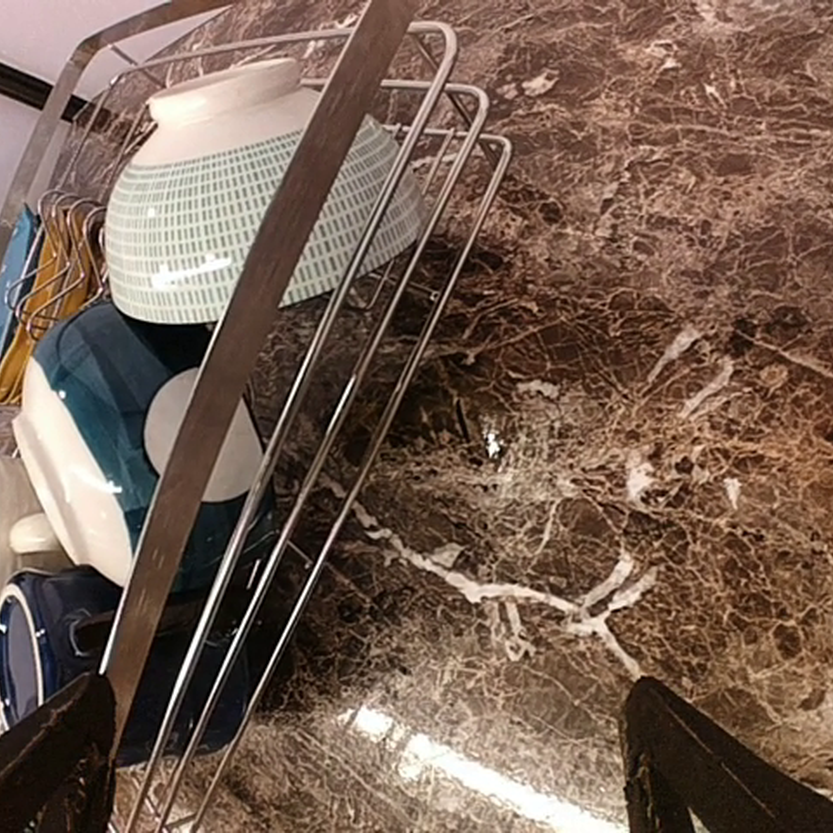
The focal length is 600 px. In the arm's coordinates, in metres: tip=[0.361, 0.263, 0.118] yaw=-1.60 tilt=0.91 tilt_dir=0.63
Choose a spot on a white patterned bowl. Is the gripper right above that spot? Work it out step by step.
White patterned bowl: pixel (193, 195)
Spot straight below the gripper: (578, 636)
Error right in the image ≈ -0.051 m
Error up in the image ≈ 0.120 m
Image right, in the arm's axes = (cos(yaw), sin(yaw)) = (cos(-1.60), sin(-1.60)) = (-0.029, -1.000)
Image up, in the arm's axes = (-sin(yaw), cos(yaw)) = (1.000, -0.029)
Move = error right · image right + error up · image up = -0.051 · (-0.029, -1.000) + 0.120 · (1.000, -0.029) = (0.121, 0.048) m
Target = tip + move = (0.361, 0.263) + (0.121, 0.048) = (0.482, 0.311) m
Length of the move = √(0.121² + 0.048²) = 0.130 m
Lined up (within 0.02 m)? 0.130 ≥ 0.02, so no
